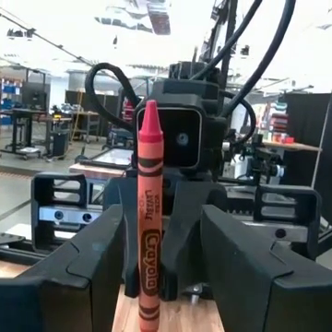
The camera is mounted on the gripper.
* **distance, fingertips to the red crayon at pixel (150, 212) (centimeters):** 1.0
